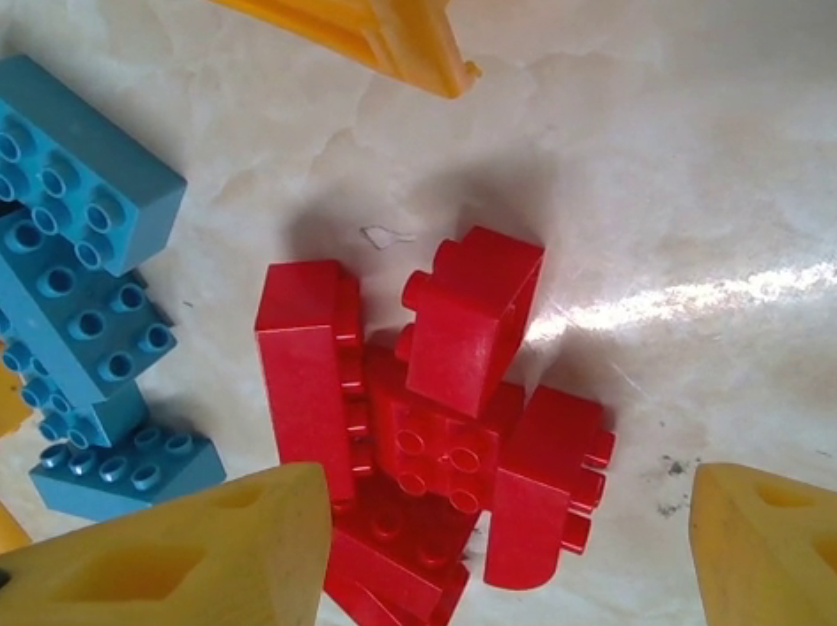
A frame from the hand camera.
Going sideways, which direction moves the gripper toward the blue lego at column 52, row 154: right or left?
left
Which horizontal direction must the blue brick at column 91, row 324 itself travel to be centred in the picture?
right
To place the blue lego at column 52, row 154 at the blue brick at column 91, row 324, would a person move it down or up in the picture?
down
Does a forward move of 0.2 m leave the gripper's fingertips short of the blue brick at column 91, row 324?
no
